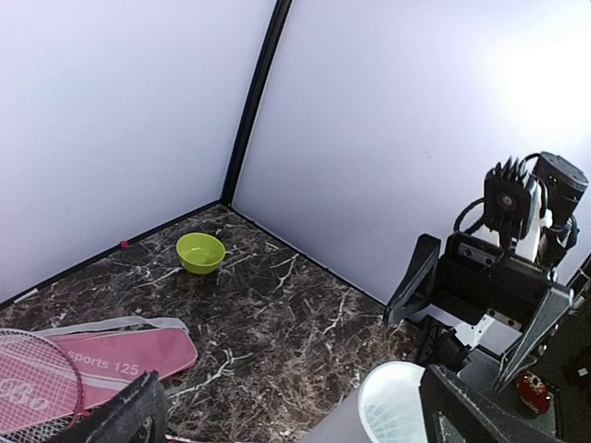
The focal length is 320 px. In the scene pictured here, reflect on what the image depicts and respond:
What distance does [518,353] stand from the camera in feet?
0.50

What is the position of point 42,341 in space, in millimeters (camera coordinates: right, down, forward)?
(-419, 204, 403)

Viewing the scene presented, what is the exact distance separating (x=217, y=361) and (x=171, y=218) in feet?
1.51

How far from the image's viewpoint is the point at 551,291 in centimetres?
16.5

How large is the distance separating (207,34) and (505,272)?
70.7 cm

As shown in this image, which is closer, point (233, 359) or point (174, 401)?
point (174, 401)

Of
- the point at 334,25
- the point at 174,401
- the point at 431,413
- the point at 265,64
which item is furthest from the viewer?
the point at 265,64

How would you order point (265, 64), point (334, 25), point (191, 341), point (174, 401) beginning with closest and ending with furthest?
point (174, 401) < point (191, 341) < point (334, 25) < point (265, 64)

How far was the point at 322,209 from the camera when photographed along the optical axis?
2.933 ft

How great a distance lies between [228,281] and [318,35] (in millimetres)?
659

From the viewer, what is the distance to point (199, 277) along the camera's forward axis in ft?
2.29

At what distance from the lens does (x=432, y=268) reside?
24.2 cm

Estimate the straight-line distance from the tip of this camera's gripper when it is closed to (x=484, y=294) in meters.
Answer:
0.21

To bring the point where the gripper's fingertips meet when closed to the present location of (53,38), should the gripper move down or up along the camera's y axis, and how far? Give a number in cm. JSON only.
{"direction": "up", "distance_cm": 34.0}

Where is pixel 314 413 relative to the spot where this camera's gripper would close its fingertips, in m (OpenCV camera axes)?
(0.045, 0.290, 0.407)

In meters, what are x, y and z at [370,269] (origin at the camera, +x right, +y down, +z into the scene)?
(0.236, 0.135, 0.877)

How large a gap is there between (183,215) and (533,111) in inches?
37.61

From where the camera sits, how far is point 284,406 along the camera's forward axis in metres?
0.50

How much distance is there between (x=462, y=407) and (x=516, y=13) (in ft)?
2.58

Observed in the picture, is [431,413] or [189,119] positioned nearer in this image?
[431,413]

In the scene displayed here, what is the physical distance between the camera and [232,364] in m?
0.54

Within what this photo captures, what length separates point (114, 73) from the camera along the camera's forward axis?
0.48 metres

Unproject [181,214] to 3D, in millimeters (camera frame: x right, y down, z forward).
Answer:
(-310, -24, 890)

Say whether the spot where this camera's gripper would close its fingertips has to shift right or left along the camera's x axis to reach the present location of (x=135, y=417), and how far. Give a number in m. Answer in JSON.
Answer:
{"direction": "left", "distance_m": 0.045}

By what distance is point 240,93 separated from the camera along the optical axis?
2.731ft

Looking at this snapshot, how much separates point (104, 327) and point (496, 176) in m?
0.62

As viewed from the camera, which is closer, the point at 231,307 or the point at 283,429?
the point at 283,429
